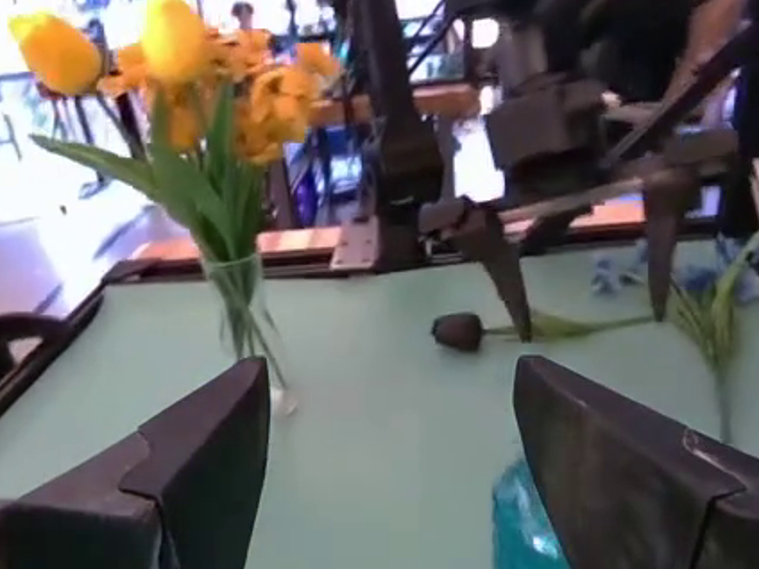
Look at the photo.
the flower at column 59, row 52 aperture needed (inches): 1.3
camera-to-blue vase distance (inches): 8.4
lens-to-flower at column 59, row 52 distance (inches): 11.6
